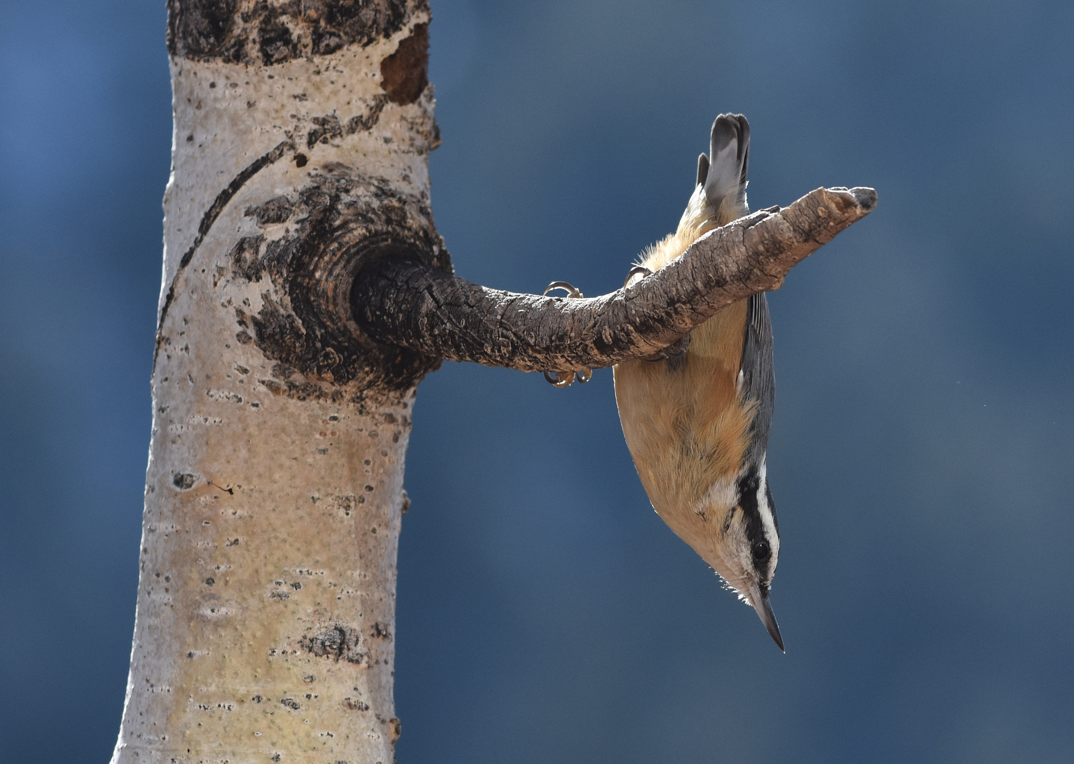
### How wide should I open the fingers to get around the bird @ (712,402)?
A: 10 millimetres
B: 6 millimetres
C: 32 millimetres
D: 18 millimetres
C

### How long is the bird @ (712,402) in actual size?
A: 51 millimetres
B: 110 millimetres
B

